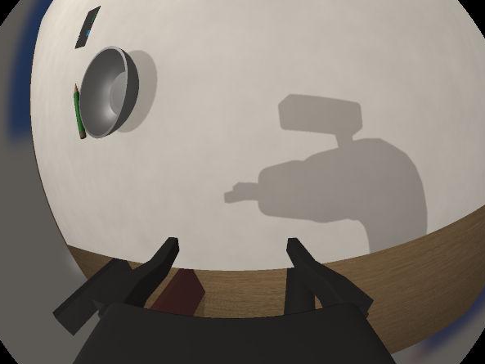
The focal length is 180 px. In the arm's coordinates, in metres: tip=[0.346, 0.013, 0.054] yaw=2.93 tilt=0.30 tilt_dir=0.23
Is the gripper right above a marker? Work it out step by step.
Marker: at (80, 126)
Where the gripper would land: (252, 201)
Gap right in the image ≈ -0.276 m
Gap up in the image ≈ 0.092 m
Image right, in the arm's axes = (cos(yaw), sin(yaw)) = (cos(2.93), sin(2.93)) = (-0.978, 0.210)
Image up, in the arm's axes = (-sin(yaw), cos(yaw)) = (-0.210, -0.978)
Move = gap right · image right + gap up · image up = -0.276 · (-0.978, 0.210) + 0.092 · (-0.210, -0.978) = (0.251, -0.148) m
Goal = tip + move = (0.346, 0.013) + (0.251, -0.148) = (0.597, -0.135) m
Length of the move = √(0.251² + (-0.148)²) = 0.291 m
Lined up (within 0.02 m)? 0.291 ≥ 0.02, so no
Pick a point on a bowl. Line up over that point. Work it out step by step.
Bowl: at (108, 92)
Where the gripper would land: (252, 201)
Gap right in the image ≈ -0.191 m
Gap up in the image ≈ 0.129 m
Image right, in the arm's axes = (cos(yaw), sin(yaw)) = (cos(2.93), sin(2.93)) = (-0.978, 0.210)
Image up, in the arm's axes = (-sin(yaw), cos(yaw)) = (-0.210, -0.978)
Move = gap right · image right + gap up · image up = -0.191 · (-0.978, 0.210) + 0.129 · (-0.210, -0.978) = (0.160, -0.166) m
Goal = tip + move = (0.346, 0.013) + (0.160, -0.166) = (0.506, -0.153) m
Length of the move = √(0.160² + (-0.166)²) = 0.231 m
Lined up before moving (within 0.02 m)? 0.231 ≥ 0.02, so no
